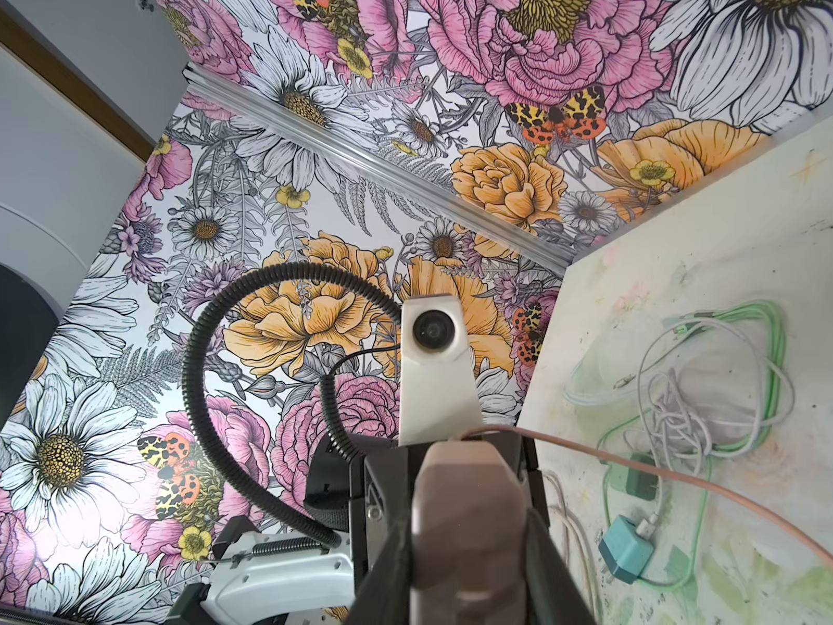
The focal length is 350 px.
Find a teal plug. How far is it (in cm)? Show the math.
Pixel: (625, 550)
Edges: (610, 572), (637, 534)
Apparent size = sqrt((637 - 610)^2 + (572 - 534)^2) = 47 px
Actual size: about 4.6 cm
Distance = focal length * actual size / apparent size = 350 * 4.6 / 47 = 34.3 cm
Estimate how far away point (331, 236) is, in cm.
81.2
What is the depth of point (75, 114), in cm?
160.0
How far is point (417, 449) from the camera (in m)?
0.178
